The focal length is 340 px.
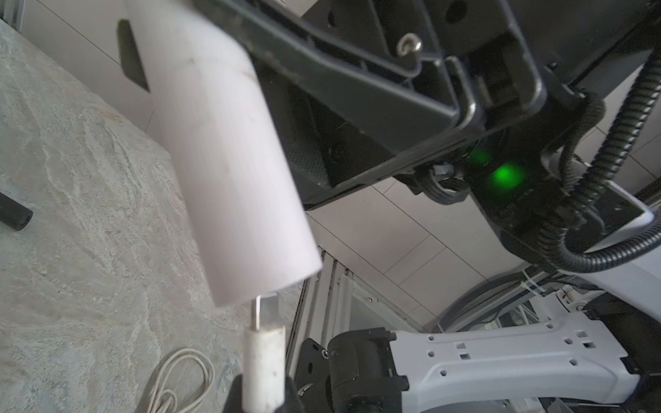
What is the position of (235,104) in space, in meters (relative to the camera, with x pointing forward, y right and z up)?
(0.067, -0.020, 0.020)

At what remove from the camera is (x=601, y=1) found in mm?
164

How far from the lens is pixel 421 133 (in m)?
0.110

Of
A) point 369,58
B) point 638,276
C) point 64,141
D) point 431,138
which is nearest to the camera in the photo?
point 369,58

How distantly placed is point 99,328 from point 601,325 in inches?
18.80

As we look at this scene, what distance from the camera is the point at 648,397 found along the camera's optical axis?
33.4cm

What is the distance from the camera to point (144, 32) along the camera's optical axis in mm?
66

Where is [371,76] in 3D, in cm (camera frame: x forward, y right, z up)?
(9.2, 1.0, 3.2)

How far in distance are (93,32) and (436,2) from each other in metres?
0.636

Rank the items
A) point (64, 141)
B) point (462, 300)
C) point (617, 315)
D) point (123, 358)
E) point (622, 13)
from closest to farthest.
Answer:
1. point (622, 13)
2. point (123, 358)
3. point (617, 315)
4. point (64, 141)
5. point (462, 300)

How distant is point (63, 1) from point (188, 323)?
21.68 inches

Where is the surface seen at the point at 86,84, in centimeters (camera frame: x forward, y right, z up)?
(56.2, -45.8, 21.5)

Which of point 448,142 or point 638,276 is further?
point 638,276

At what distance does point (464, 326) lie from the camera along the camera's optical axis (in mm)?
687

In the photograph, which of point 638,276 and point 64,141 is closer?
point 638,276

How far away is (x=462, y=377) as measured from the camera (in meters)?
0.361

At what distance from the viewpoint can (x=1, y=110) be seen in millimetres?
385

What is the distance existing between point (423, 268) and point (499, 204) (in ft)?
1.559

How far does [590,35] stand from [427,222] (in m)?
0.475

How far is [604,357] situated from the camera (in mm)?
344

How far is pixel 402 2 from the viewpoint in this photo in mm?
114

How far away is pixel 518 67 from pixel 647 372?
330mm

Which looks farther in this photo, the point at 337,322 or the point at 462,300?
the point at 462,300
